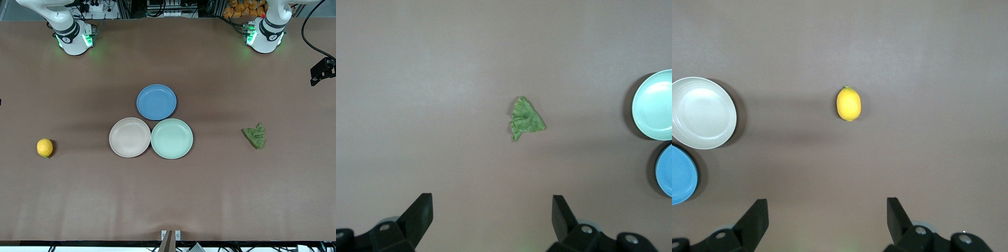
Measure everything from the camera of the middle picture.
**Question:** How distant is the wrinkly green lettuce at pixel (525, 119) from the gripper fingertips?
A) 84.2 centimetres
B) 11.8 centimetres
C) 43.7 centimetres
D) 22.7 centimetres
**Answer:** C) 43.7 centimetres

